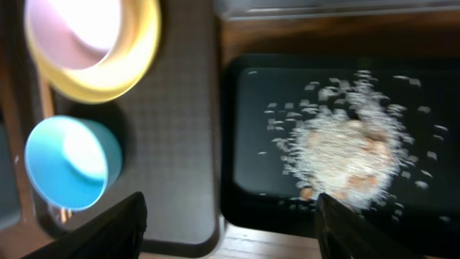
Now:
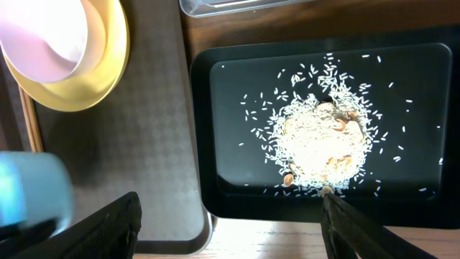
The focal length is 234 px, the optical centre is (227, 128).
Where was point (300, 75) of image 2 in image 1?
[332, 90]
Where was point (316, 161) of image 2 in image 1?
[338, 178]
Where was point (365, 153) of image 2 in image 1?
[390, 175]
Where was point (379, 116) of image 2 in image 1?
[409, 139]
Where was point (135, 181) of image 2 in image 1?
[149, 180]
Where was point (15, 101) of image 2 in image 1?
[34, 86]
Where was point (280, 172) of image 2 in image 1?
[297, 185]
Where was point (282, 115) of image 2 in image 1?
[307, 128]
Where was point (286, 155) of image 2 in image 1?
[306, 168]
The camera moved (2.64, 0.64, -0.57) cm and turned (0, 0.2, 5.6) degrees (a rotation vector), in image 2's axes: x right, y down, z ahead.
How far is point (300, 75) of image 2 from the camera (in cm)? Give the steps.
Same point in image 1: (332, 90)
Lens distortion: small
Corrected for the turn = (332, 90) rotated by (0, -0.2, -5.6) degrees = (327, 80)
Shift in x = 327 - 300 = 27 px
Pixels from centre = 327 - 227 = 100 px
Depth = (focal length * move right - pixels from centre * move ahead) / shift = (234 * 2.64 - 100 * (-0.57)) / 27 = (617.76 - (-57)) / 27 = 674.76 / 27 = 25.0 cm
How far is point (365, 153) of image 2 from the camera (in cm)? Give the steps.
Same point in image 1: (390, 175)
Lens distortion: small
Corrected for the turn = (390, 175) rotated by (0, -0.2, -5.6) degrees = (393, 159)
Shift in x = 393 - 365 = 28 px
Pixels from centre = 393 - 227 = 166 px
Depth = (focal length * move right - pixels from centre * move ahead) / shift = (234 * 2.64 - 166 * (-0.57)) / 28 = (617.76 - (-94.62)) / 28 = 712.38 / 28 = 25.4 cm
